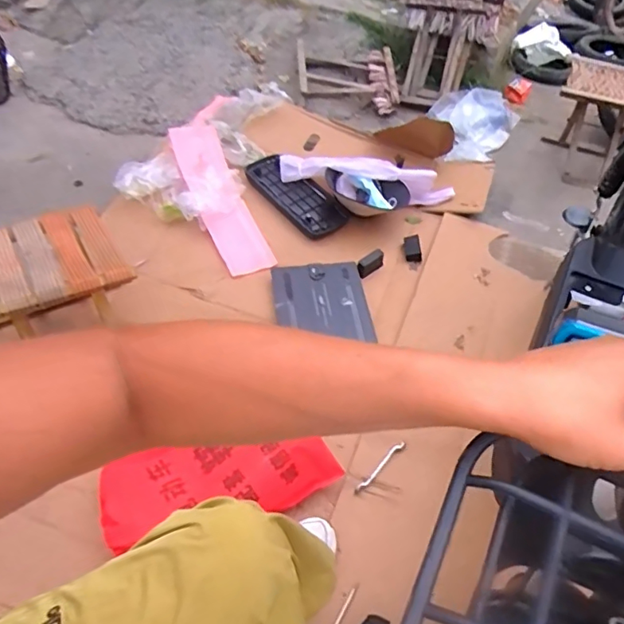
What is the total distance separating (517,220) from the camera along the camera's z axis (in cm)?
153.3

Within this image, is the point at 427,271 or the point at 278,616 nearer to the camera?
the point at 278,616

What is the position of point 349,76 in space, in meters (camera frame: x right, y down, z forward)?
(0.141, -0.865, 1.927)

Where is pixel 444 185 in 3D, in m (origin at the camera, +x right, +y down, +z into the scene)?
(0.407, -0.389, 1.587)

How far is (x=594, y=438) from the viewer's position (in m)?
0.262

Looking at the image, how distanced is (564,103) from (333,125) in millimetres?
1041

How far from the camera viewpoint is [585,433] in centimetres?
26.3

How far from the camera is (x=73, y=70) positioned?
1933 mm

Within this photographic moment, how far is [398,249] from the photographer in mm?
1415

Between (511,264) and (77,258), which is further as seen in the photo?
(511,264)

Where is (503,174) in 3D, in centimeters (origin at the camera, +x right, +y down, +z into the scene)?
(66.0, -47.3, 176.7)

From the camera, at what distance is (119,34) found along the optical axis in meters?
2.086

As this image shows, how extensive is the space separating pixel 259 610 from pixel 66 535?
2.071 feet

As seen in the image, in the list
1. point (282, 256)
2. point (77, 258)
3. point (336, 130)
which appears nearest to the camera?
point (77, 258)

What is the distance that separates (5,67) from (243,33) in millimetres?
890

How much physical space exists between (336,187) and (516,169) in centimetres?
71.6

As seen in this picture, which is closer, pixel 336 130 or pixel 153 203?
pixel 153 203

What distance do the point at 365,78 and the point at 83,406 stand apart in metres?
1.913

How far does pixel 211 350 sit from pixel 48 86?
194.5 centimetres

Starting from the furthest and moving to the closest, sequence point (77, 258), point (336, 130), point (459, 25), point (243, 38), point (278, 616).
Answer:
point (243, 38), point (459, 25), point (336, 130), point (77, 258), point (278, 616)

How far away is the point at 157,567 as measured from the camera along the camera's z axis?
1.409 feet

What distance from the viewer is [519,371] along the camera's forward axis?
0.901ft

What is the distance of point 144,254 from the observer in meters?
1.370
